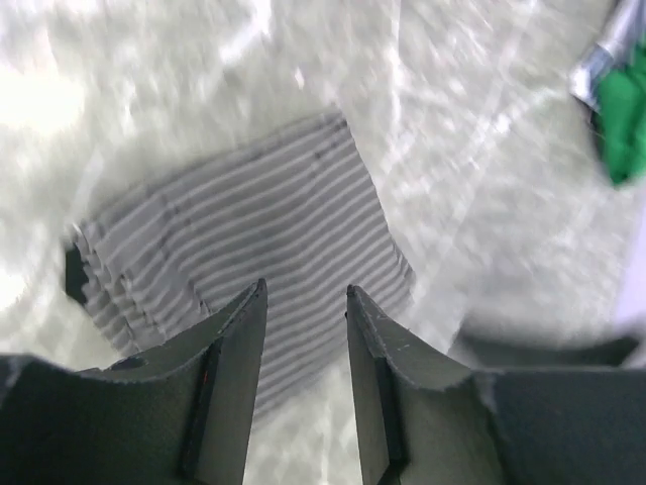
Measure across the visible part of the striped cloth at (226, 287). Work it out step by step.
True span ≈ 22.6 cm
Edges: (109, 339), (383, 219)
Span in the image = √((383 - 109)² + (339 - 219)²) = 299 px
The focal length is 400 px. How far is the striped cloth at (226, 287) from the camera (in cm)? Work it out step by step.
Depth = focal length · true span / span in the image = 400 · 22.6 / 299 = 30.2 cm
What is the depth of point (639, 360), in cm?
24.7
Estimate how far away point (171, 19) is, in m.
0.232
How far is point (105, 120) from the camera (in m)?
0.226
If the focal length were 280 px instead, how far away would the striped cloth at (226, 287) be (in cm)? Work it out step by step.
Depth = focal length · true span / span in the image = 280 · 22.6 / 299 = 21.2 cm
